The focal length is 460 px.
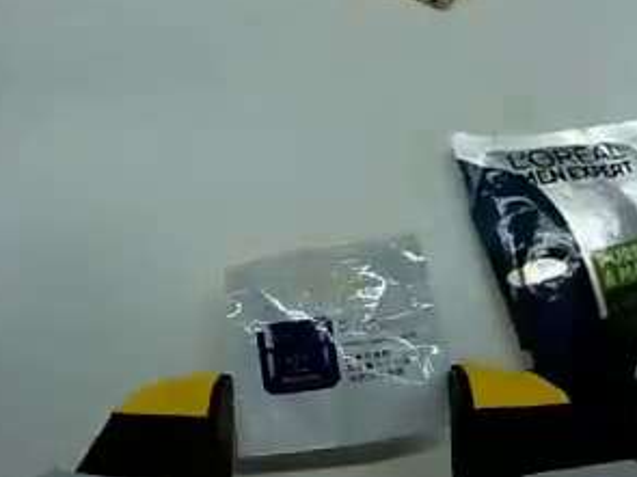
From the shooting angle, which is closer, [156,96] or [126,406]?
[126,406]

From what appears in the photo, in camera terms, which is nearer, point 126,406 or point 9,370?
point 126,406

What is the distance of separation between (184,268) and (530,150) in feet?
0.503

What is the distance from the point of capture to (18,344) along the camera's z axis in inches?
5.77

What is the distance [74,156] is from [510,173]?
0.639 feet

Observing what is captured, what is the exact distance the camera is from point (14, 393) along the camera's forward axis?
0.451 ft

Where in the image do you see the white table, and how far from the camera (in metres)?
(115, 57), 0.220 metres

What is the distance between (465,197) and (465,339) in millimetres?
59

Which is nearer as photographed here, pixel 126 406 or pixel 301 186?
pixel 126 406

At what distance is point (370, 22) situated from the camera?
0.756ft

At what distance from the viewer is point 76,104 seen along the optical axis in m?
0.203

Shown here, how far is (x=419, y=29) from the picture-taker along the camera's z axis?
22.8cm

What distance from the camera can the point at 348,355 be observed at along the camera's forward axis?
0.125 m

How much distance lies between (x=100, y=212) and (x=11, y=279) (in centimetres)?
5.0

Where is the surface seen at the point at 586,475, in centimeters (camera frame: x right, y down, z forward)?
(4.3, 4.2, 5.9)

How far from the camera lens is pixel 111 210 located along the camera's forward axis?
0.175m

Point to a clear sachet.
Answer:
(331,326)

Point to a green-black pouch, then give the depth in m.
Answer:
(612, 288), 0.150 m

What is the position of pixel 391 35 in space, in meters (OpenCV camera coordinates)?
(0.039, -0.108, 0.225)

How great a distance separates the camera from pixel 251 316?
0.439 ft
